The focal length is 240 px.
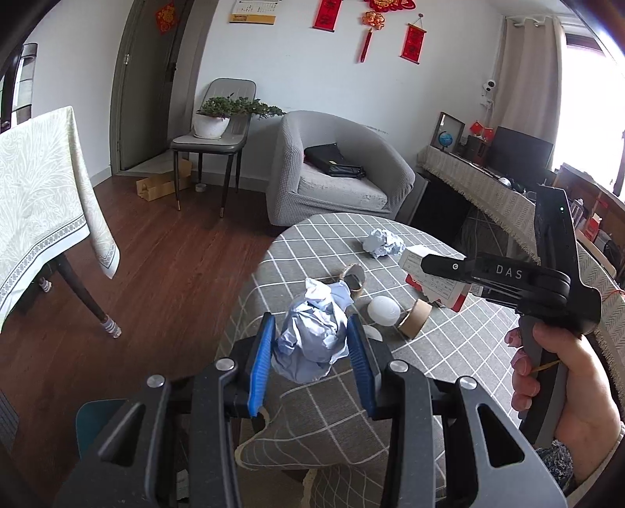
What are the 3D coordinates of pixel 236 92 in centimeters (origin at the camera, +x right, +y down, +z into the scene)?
(-47.8, -108.1, 123.3)

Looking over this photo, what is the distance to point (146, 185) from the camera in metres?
1.33

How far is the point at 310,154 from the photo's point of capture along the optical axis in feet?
4.35

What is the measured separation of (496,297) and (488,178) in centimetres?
110.6

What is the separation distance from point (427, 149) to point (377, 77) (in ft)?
2.14

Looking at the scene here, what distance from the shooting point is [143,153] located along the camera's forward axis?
1876 millimetres

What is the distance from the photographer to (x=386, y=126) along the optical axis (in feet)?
4.78

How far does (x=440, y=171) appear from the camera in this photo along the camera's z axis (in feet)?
4.45

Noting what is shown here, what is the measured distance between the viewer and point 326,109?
4.582 feet

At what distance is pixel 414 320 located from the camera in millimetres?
239

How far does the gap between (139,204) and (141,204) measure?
0.073 feet

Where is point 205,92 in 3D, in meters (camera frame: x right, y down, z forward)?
(-0.735, -1.169, 1.264)

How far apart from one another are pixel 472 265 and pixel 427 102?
1791mm

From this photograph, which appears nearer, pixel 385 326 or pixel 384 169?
pixel 385 326

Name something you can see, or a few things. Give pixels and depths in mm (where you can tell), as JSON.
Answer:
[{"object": "cloth-covered table", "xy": [39, 195]}, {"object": "potted plant", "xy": [219, 117], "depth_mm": 1106}, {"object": "grey armchair", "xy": [338, 189], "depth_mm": 1113}, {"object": "crumpled pale blue paper ball", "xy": [313, 340], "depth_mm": 109}, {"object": "cardboard ring", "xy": [354, 279]}, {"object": "long desk", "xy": [488, 192], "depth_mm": 927}]

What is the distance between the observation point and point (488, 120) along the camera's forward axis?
1274 millimetres

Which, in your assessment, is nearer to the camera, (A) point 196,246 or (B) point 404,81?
(A) point 196,246

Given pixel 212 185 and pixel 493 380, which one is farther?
pixel 212 185
